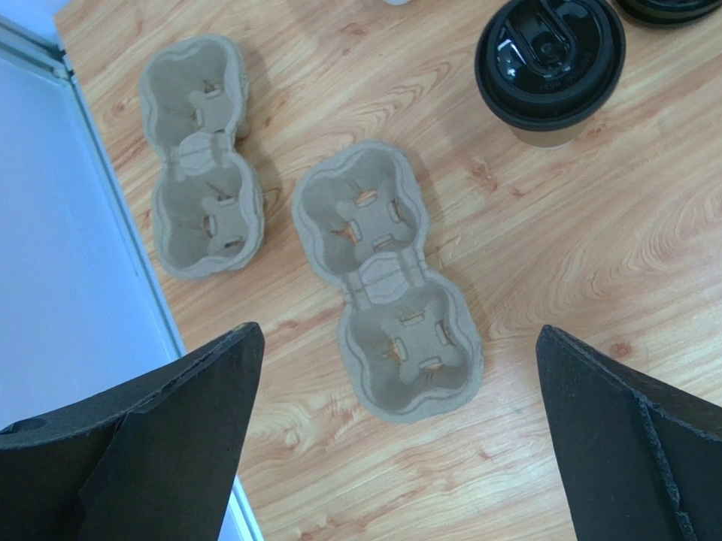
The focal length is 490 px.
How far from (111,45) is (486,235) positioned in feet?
1.498

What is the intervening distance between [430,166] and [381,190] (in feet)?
0.151

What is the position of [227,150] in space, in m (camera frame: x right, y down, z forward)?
(-0.115, -0.104, 0.435)

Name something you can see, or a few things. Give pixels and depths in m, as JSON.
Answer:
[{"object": "black lid", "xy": [550, 50], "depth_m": 0.278}]

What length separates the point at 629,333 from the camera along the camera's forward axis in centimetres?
34.3

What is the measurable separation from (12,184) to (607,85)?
52.7 centimetres

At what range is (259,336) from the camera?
0.490ft

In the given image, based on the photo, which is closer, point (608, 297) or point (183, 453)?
point (183, 453)

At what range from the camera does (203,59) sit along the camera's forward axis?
0.455 meters

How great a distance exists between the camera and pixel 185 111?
48.3 cm

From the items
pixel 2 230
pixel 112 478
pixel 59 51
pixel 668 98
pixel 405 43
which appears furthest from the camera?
pixel 59 51

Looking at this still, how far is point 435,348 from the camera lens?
15.53 inches

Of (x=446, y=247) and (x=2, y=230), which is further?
(x=2, y=230)

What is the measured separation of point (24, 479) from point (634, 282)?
0.374 m

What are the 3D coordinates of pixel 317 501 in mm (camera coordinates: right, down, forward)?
(-37, 201, 426)

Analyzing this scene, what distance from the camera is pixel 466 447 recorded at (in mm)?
382

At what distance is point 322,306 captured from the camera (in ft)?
1.434

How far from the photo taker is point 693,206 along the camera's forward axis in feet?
1.092
